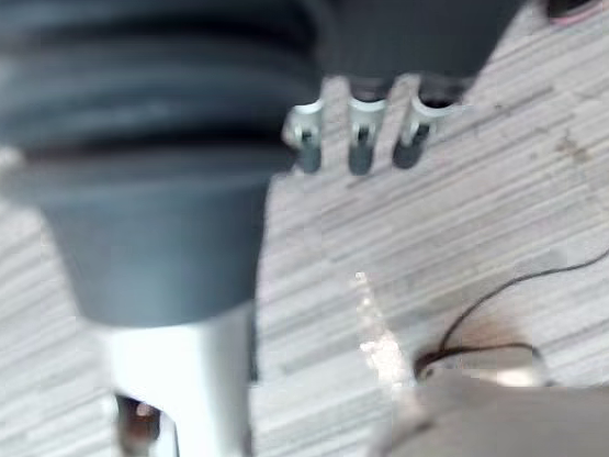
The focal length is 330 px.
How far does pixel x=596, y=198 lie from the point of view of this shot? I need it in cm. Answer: roughly 50.3 centimetres
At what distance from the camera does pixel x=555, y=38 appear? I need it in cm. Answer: roughly 60.6 centimetres
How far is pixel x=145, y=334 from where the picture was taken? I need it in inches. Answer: roughly 3.8 inches
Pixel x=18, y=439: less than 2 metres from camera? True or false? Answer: true
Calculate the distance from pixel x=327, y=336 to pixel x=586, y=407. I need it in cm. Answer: roughly 45.5 centimetres
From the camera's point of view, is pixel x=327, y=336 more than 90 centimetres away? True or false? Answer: false
